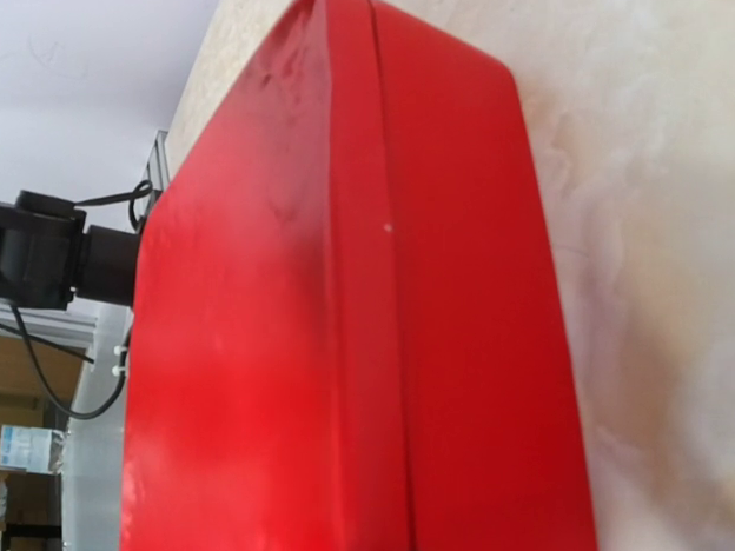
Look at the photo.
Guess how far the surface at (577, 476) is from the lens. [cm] 12.7 cm
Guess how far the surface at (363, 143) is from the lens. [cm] 12.5 cm
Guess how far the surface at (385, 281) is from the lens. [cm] 11.3 cm
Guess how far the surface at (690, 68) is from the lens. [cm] 12.6 cm
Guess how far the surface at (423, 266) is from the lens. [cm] 12.0 cm
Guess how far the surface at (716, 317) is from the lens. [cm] 11.2 cm
